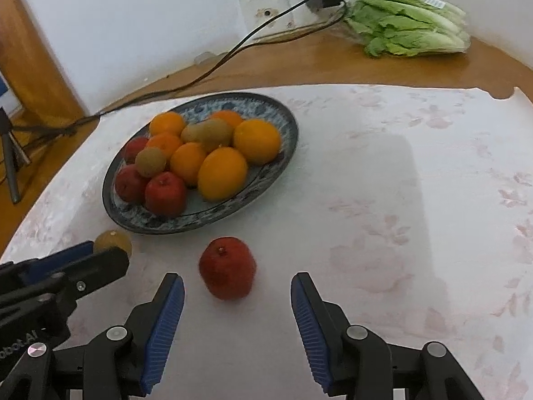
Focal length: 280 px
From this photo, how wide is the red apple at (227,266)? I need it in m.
0.029

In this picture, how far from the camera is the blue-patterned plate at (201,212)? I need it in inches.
7.7

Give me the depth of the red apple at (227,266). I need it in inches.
5.4

